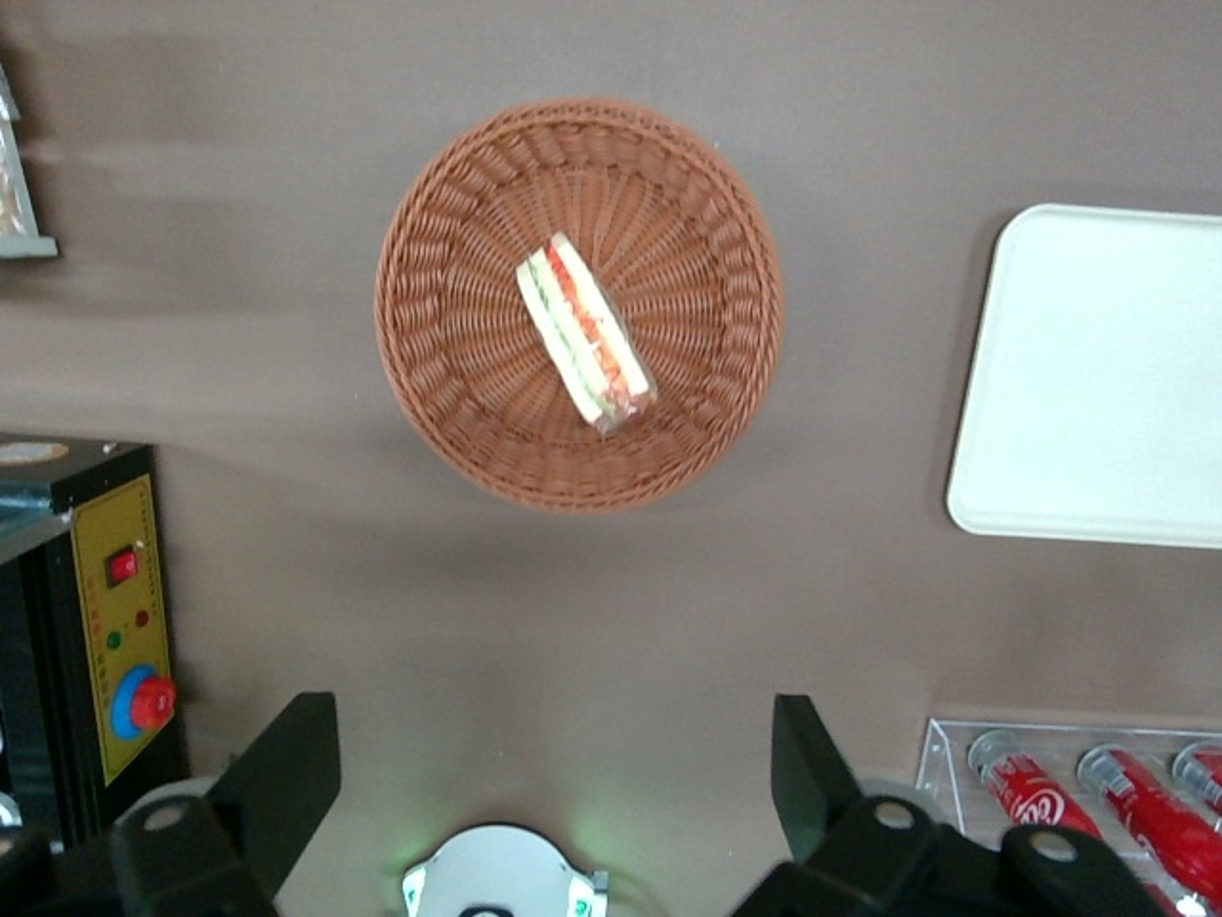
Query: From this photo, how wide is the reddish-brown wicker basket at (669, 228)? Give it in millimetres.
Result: 289 mm
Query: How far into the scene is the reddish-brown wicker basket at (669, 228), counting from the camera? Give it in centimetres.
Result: 55.3 cm
